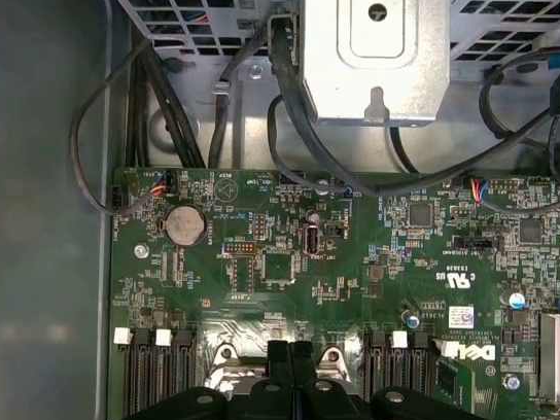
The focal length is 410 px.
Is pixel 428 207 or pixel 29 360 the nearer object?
pixel 29 360

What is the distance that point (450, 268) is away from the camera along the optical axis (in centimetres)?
21.6

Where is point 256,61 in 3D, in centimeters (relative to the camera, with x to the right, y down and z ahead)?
(-1.3, -8.2, 22.3)

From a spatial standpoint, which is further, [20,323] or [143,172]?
[143,172]

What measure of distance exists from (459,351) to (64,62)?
233mm

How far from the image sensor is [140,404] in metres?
0.211

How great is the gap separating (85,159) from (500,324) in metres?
0.224

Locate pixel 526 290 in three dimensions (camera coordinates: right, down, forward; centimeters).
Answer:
(12.9, 4.2, 21.7)

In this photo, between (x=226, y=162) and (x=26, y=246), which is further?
(x=226, y=162)

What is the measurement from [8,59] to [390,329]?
8.00 inches

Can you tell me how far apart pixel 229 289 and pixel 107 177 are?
86 millimetres

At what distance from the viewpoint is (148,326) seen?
21.3cm

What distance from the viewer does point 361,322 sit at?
0.215 m

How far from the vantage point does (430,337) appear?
0.211m

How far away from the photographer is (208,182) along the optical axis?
8.44 inches

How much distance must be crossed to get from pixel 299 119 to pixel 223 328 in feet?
0.397

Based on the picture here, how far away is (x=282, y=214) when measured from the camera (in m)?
0.215

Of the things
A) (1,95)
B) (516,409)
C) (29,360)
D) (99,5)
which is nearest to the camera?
(1,95)

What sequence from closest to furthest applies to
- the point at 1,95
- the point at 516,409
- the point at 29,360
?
the point at 1,95
the point at 29,360
the point at 516,409

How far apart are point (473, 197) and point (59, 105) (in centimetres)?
20.2

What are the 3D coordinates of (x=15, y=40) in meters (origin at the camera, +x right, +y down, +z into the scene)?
(-0.087, -0.056, 0.130)

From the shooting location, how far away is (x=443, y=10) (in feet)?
0.440

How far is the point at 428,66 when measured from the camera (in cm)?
13.4
